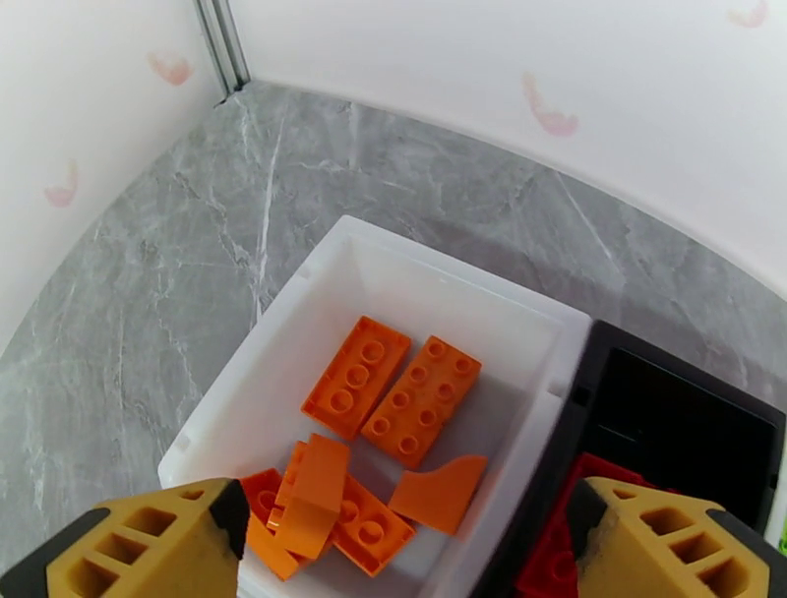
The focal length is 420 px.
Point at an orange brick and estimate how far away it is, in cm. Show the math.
Pixel: (393, 413)
Opposite edges: (395, 382), (449, 419)
Apparent size = √((449 - 395)² + (419 - 382)²) = 65 px
Actual size ≈ 3.2 cm
Distance from the camera = focal length · actual size / apparent size = 420 · 3.2 / 65 = 20.7 cm
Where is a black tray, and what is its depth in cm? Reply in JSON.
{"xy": [689, 422], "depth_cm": 15.0}
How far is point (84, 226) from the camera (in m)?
0.384
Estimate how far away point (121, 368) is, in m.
0.242
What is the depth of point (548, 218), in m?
0.283
